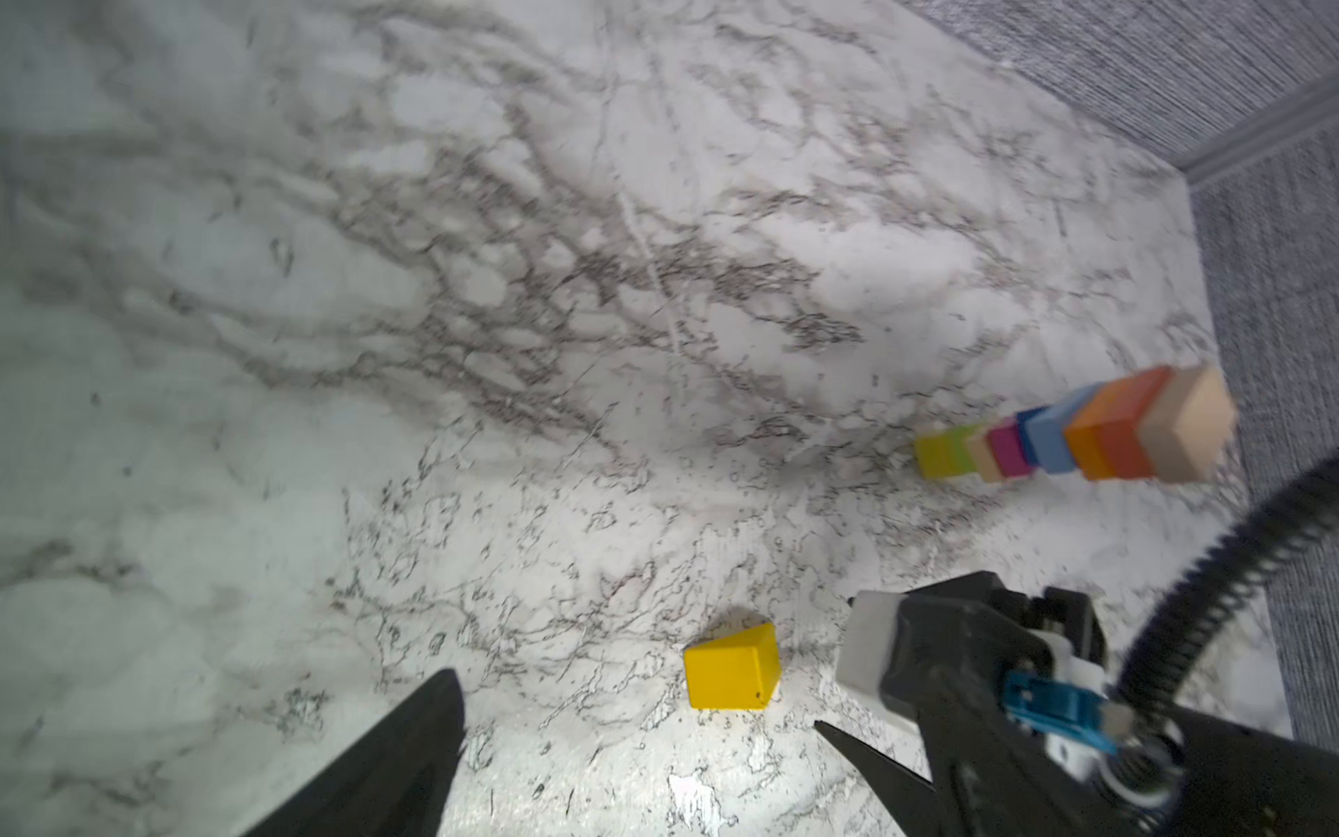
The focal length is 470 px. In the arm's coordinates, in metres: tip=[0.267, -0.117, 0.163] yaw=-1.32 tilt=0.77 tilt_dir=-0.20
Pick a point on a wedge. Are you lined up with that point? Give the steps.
Wedge: pixel (731, 667)
Spot straight below the gripper: (561, 603)
Gap right in the picture ≈ 0.084 m
Gap up in the picture ≈ -0.031 m
Picture right, in the arm's axes = (cos(yaw), sin(yaw)) = (cos(-1.32), sin(-1.32)) = (0.248, -0.969)
Picture up, in the arm's axes = (-sin(yaw), cos(yaw)) = (0.969, 0.248)
Move = gap right · picture right + gap up · picture up = 0.084 · (0.248, -0.969) + (-0.031) · (0.969, 0.248) = (-0.009, -0.089) m
Target = tip + move = (0.267, -0.117) + (-0.009, -0.089) = (0.258, -0.206) m
Length of the move = √((-0.009)² + (-0.089)²) = 0.089 m
Lined up (within 0.02 m)? 0.089 ≥ 0.02, so no
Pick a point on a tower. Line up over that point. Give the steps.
Tower: pixel (1073, 438)
Spot straight below the gripper: (561, 603)
Gap right in the picture ≈ 0.234 m
Gap up in the picture ≈ 0.075 m
Picture right, in the arm's axes = (cos(yaw), sin(yaw)) = (cos(-1.32), sin(-1.32)) = (0.248, -0.969)
Picture up, in the arm's axes = (-sin(yaw), cos(yaw)) = (0.969, 0.248)
Move = gap right · picture right + gap up · picture up = 0.234 · (0.248, -0.969) + 0.075 · (0.969, 0.248) = (0.131, -0.208) m
Target = tip + move = (0.267, -0.117) + (0.131, -0.208) = (0.398, -0.325) m
Length of the move = √(0.131² + (-0.208)²) = 0.246 m
Already lined up (within 0.02 m)? 0.246 ≥ 0.02, so no
